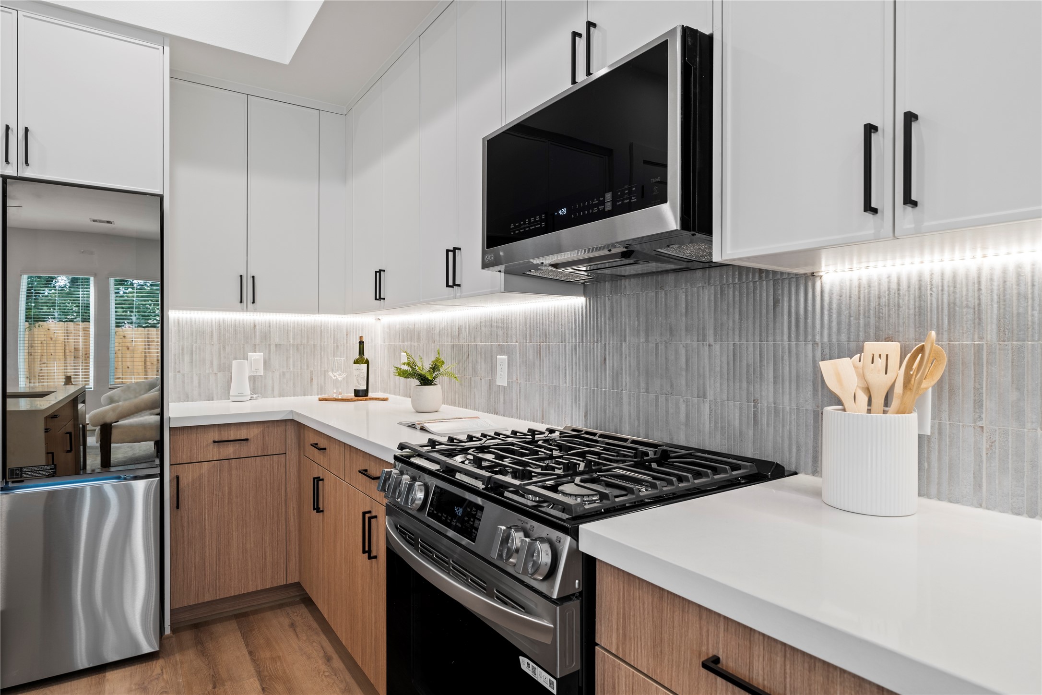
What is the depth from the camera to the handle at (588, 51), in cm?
140.4
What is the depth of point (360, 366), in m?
3.05
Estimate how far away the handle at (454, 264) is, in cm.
199.2
